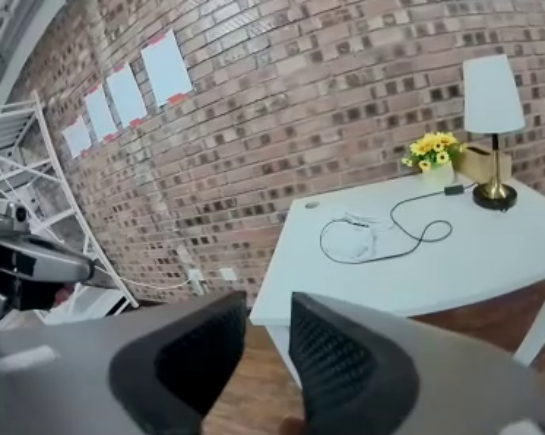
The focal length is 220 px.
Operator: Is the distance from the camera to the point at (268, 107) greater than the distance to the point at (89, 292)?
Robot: No.
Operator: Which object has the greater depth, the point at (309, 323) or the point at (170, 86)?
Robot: The point at (170, 86).
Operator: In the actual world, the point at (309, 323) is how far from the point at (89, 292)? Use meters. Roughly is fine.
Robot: 2.61 m.
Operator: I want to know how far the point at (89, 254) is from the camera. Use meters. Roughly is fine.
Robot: 1.50 m.
